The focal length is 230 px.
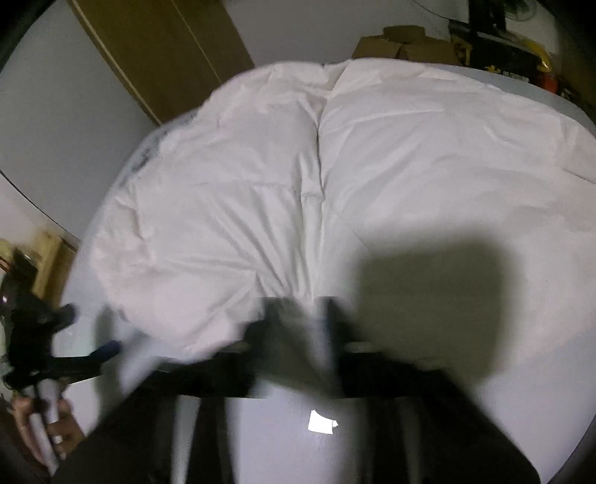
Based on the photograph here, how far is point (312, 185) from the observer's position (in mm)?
158

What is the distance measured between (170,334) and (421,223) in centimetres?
17.7

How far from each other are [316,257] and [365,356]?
78mm

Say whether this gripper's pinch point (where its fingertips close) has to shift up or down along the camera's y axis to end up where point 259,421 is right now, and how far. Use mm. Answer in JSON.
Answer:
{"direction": "down", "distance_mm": 69}

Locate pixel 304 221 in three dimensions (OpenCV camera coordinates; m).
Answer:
(0.005, -0.018, 0.147)

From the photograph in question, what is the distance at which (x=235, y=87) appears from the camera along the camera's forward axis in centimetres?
30.3

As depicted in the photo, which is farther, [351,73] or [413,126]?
[351,73]

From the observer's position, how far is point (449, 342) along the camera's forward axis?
85mm

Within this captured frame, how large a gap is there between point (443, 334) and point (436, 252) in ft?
0.136

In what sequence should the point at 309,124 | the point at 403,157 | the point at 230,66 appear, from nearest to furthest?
the point at 403,157 < the point at 309,124 < the point at 230,66

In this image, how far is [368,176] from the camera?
13.3cm

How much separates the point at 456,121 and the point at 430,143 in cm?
3.8

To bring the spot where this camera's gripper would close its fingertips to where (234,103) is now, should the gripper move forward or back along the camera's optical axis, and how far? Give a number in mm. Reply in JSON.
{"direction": "forward", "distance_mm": 164}

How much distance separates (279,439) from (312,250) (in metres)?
0.121

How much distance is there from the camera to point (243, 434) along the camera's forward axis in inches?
4.16

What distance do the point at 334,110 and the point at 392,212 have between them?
133 millimetres

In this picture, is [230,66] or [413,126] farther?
[230,66]

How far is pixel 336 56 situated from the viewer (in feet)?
3.897

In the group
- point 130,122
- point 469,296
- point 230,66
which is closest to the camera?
point 469,296

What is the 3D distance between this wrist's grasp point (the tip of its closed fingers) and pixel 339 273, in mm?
32

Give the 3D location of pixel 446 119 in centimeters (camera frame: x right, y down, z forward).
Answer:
(11.3, -9.7, 12.5)

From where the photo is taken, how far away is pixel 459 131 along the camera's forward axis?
0.115 meters

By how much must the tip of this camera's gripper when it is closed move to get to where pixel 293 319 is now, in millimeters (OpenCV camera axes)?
(-3, 3, -7)

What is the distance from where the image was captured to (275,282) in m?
0.131

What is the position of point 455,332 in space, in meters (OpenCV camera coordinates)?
(0.076, 0.041, 0.085)

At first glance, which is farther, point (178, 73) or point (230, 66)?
point (230, 66)

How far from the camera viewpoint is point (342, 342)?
0.246 ft
